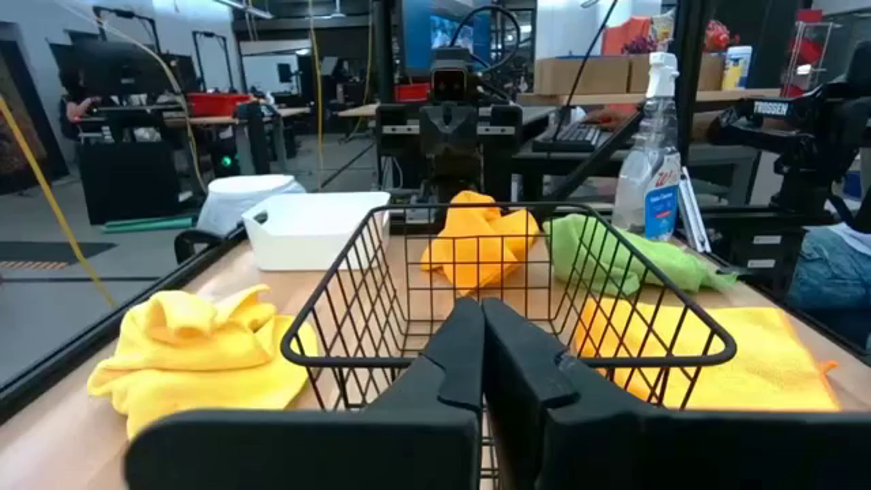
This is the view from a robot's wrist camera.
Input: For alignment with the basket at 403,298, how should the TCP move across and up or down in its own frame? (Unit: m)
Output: Shift 0.055 m left and 0.185 m down.
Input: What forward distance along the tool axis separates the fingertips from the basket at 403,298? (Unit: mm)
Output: That'd be 392 mm.
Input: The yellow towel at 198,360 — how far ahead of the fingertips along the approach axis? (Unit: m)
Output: 0.195 m along the approach axis.
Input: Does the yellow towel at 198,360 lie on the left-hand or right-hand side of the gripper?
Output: Hmm, left.
